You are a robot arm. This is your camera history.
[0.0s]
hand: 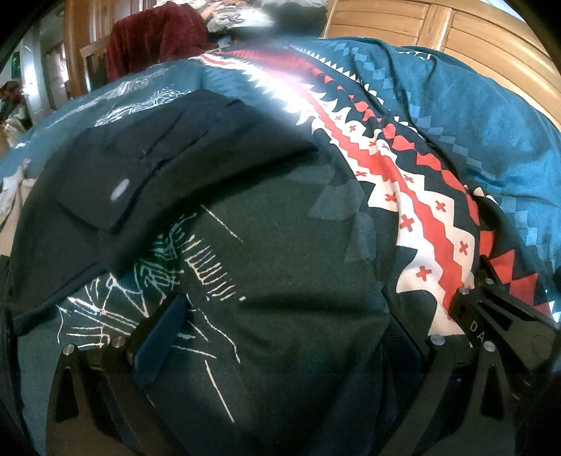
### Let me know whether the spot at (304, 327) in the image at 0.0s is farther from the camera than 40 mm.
yes

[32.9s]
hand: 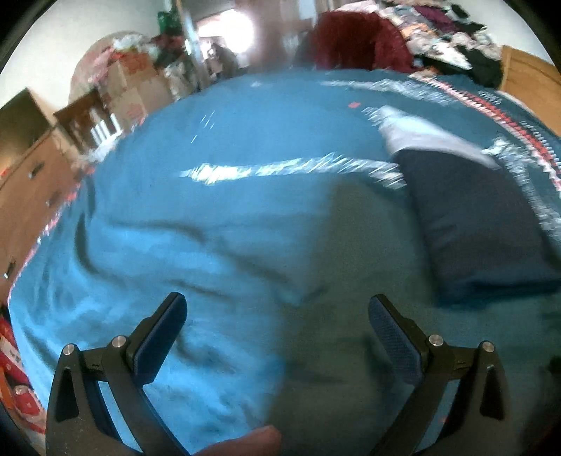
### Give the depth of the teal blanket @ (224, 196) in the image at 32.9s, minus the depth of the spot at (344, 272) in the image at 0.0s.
161 mm

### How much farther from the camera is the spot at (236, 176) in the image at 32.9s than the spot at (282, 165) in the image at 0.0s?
145 mm

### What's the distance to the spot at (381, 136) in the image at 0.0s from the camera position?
154 mm

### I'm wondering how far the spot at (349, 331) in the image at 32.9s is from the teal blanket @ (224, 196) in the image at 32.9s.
200 mm

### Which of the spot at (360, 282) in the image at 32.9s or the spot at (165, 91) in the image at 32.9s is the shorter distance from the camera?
the spot at (360, 282) in the image at 32.9s

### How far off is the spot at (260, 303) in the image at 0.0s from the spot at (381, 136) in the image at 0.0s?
159 mm

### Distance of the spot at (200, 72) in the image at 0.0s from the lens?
298 mm

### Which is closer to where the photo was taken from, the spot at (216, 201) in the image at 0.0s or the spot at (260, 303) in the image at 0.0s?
the spot at (260, 303) in the image at 0.0s

